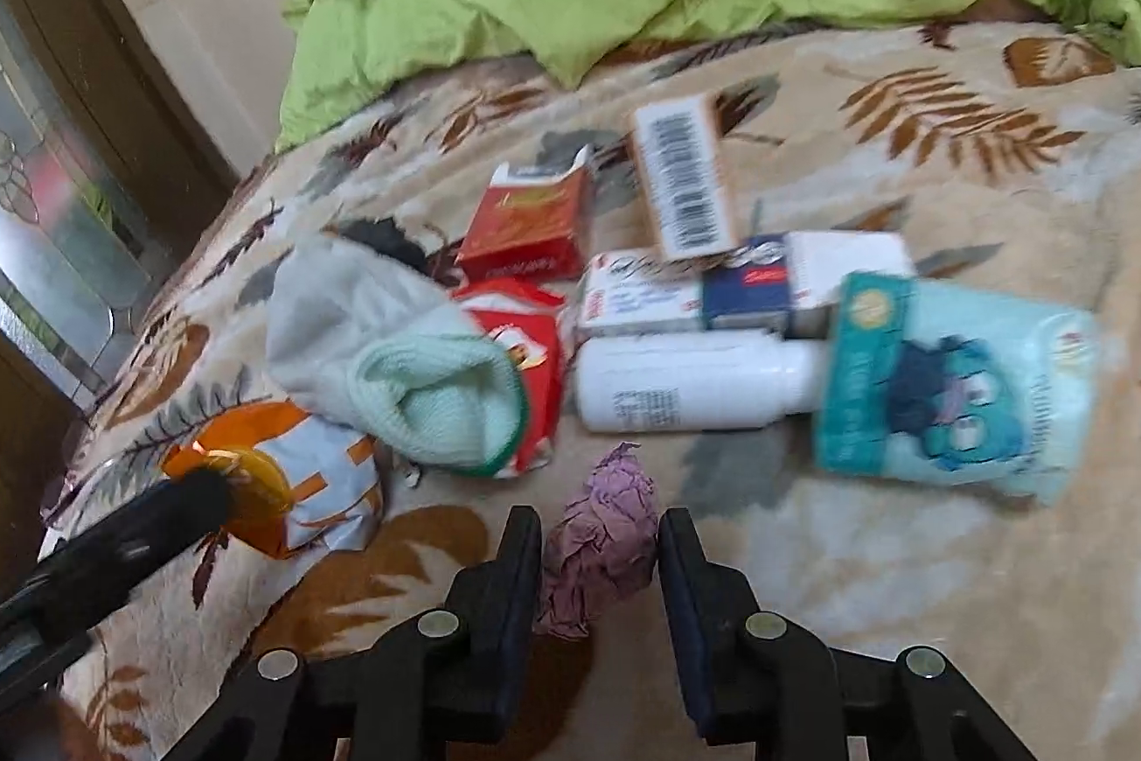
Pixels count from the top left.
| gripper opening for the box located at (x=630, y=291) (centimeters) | 4.0 |
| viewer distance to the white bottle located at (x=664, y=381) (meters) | 0.153 |
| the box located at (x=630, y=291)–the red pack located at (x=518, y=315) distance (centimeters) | 4.7 |
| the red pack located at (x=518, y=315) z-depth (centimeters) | 19.6 |
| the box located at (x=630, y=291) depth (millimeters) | 171 |
